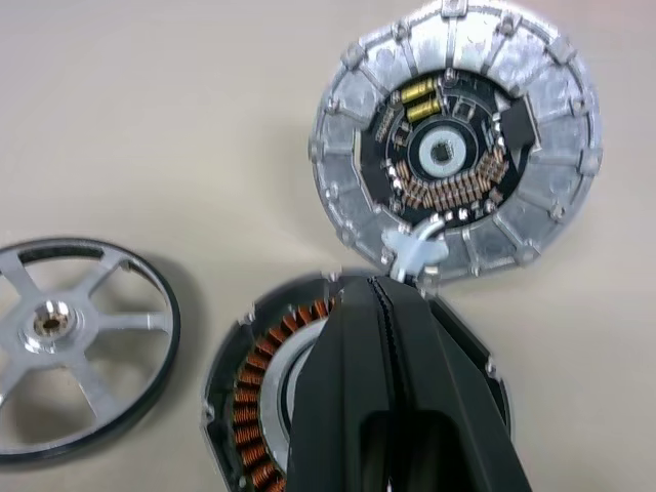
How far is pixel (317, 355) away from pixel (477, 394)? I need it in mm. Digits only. 27
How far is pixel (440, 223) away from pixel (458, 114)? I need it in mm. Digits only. 37
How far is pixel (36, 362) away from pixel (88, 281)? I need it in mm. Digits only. 32
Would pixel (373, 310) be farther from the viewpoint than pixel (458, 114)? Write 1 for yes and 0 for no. 0
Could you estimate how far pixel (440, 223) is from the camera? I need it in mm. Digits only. 141
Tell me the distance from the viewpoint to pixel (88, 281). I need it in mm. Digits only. 149
